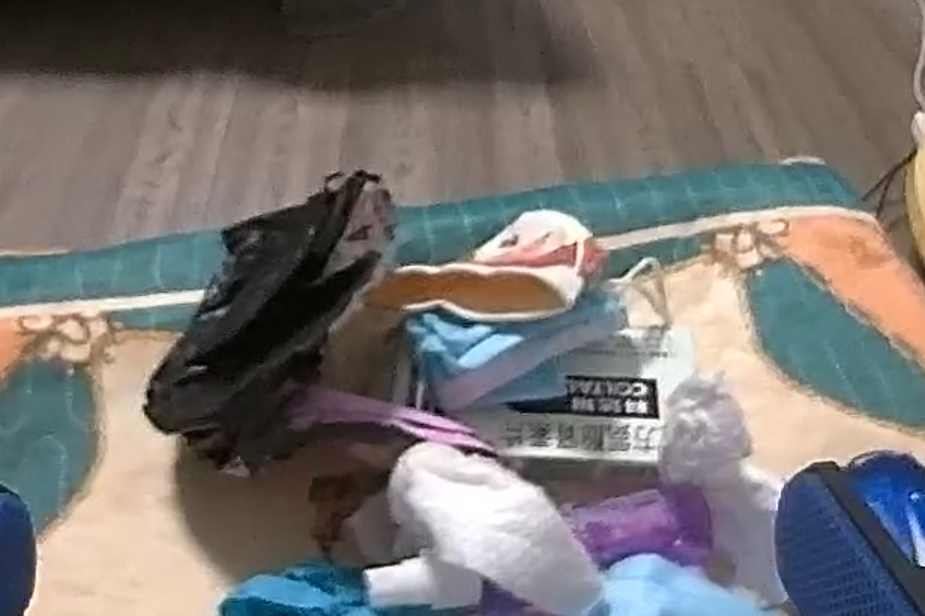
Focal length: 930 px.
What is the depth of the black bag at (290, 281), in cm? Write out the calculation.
Physical size ≈ 11.7 cm
Endpoints: (204, 455), (342, 178)
Size in the image = √((342 − 204)² + (455 − 178)²) = 309 px
Distance = focal length × physical size / size in the image = 930 × 11.7 / 309 = 35.2 cm
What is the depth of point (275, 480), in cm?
36.1
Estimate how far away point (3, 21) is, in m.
1.102
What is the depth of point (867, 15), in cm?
111.9
